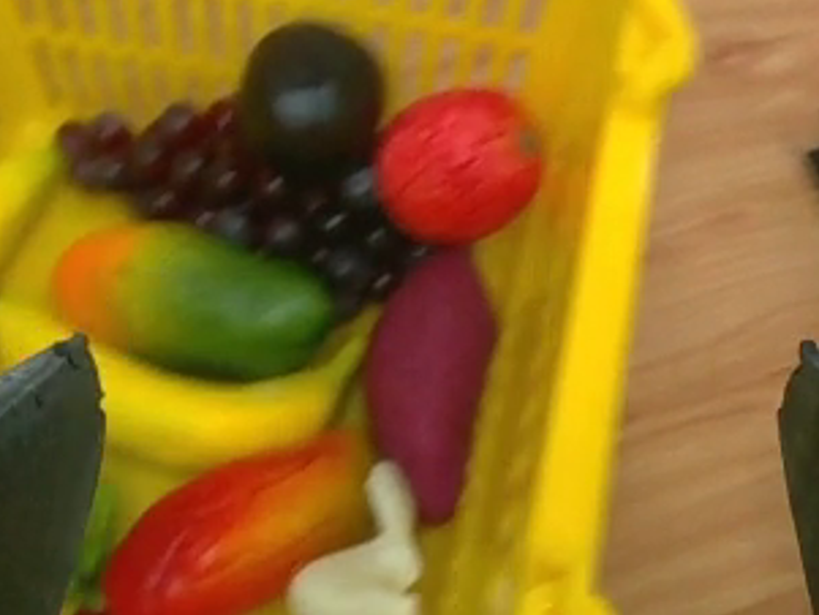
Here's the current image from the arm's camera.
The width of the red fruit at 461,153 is 7 centimeters.
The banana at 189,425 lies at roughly 46 centimeters from the camera.
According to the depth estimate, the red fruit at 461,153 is 47 centimeters from the camera.
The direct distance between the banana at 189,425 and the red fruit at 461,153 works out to 15 centimeters.
